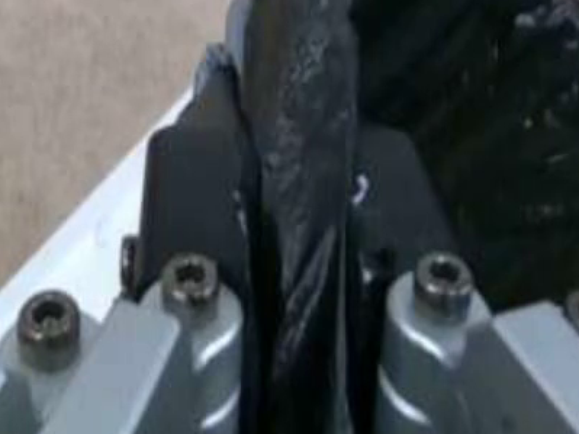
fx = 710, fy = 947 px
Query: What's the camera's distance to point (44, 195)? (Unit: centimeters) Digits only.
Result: 70.5
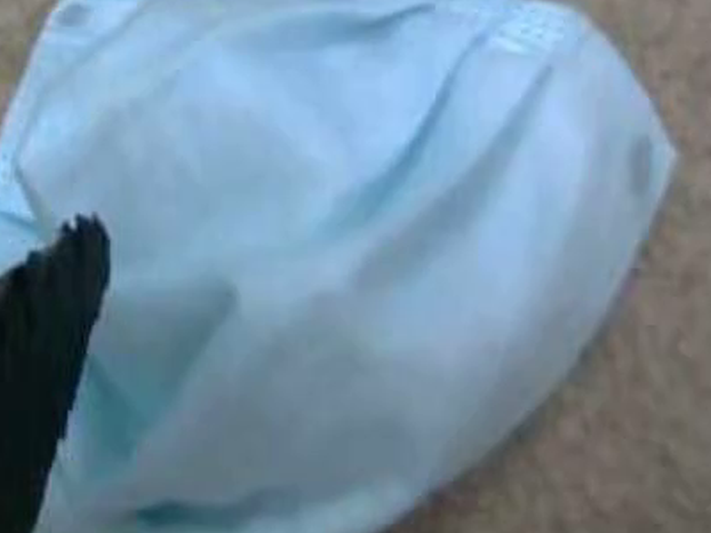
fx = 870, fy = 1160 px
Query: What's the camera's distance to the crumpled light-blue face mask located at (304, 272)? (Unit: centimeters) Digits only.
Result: 11.8
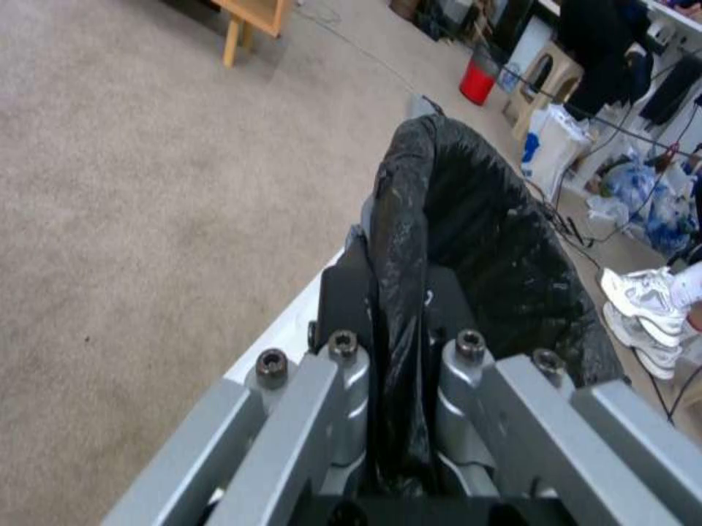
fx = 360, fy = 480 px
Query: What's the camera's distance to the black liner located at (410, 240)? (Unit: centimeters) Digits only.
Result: 10.8
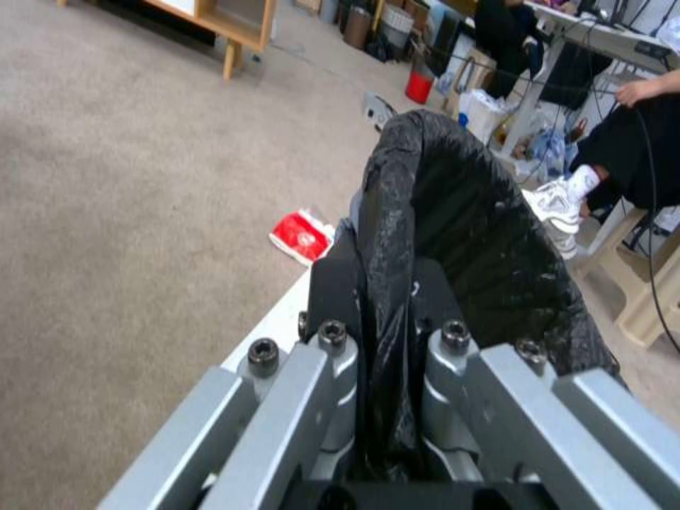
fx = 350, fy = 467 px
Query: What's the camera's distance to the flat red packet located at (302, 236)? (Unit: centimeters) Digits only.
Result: 91.8
